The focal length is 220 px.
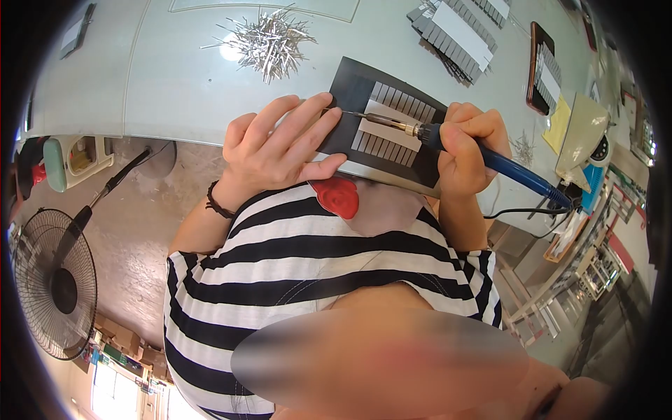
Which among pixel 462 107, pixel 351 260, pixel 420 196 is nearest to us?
pixel 462 107

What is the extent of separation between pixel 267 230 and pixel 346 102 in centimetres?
14.9

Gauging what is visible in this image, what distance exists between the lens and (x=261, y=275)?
0.176 meters

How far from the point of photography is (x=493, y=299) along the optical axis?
8.82 inches

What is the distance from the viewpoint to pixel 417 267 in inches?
8.01

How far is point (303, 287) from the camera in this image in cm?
17.9

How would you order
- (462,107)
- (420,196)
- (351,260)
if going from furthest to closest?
(420,196) → (351,260) → (462,107)

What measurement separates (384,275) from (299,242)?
0.086 metres

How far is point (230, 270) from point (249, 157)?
10.7 centimetres

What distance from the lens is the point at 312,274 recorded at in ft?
0.609

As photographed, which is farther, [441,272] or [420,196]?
[420,196]

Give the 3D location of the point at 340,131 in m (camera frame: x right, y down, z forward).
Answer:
(0.003, -0.087, 0.214)

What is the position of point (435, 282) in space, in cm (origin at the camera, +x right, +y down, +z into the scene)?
(10.1, 7.1, 19.8)

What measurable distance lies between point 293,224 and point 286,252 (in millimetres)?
27

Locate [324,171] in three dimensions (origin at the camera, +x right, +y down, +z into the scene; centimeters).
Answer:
(-1.3, -4.4, 21.7)

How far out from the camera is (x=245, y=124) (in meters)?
0.153

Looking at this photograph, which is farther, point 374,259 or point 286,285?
point 374,259

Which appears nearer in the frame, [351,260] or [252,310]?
[252,310]

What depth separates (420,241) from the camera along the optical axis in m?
0.222

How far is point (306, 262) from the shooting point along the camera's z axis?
0.620ft

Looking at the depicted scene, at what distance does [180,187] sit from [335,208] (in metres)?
1.192

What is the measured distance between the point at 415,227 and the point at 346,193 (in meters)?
0.083

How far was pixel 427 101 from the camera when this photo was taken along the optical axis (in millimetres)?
198
